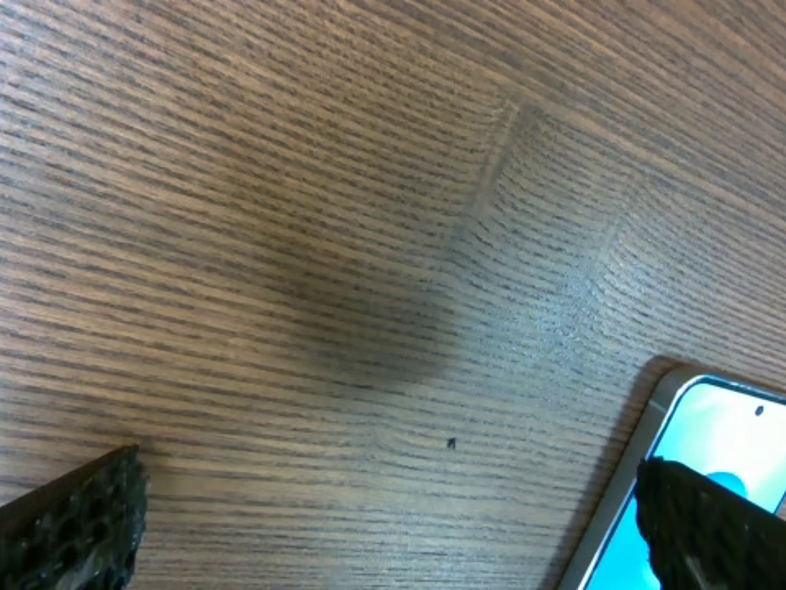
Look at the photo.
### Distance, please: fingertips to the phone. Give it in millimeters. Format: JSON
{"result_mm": 104}

